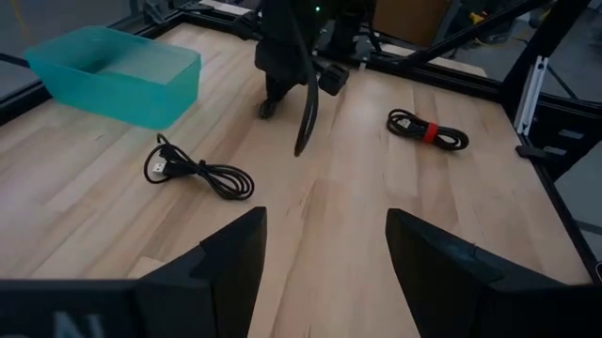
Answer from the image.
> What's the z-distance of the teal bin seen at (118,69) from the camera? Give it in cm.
50.2
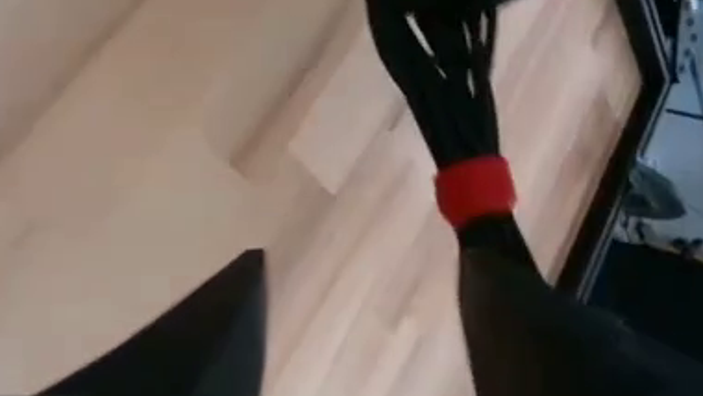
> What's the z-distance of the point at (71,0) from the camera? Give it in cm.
20.5
